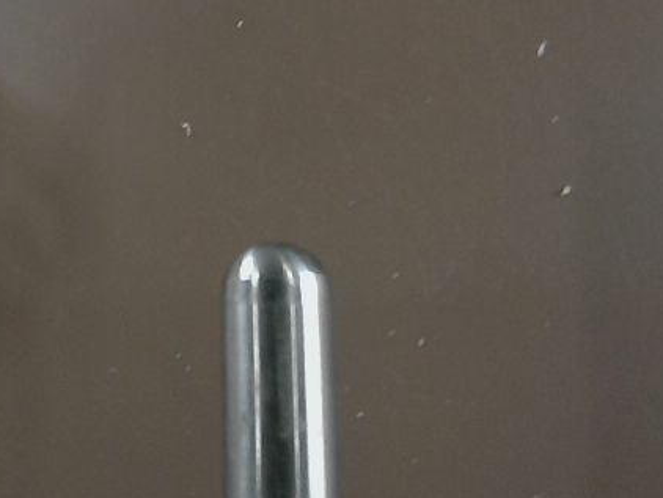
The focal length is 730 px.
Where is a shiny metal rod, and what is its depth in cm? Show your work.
Location: (280, 391)
Opposite edges: (227, 393), (332, 392)
Apparent size = sqrt((332 - 227)**2 + (393 - 392)**2) = 105 px
True size ~ 2.0 cm
Distance = focal length * true size / apparent size = 730 * 2.0 / 105 = 13.9 cm
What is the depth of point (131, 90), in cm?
37.4
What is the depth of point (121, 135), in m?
0.368
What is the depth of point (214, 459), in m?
0.316
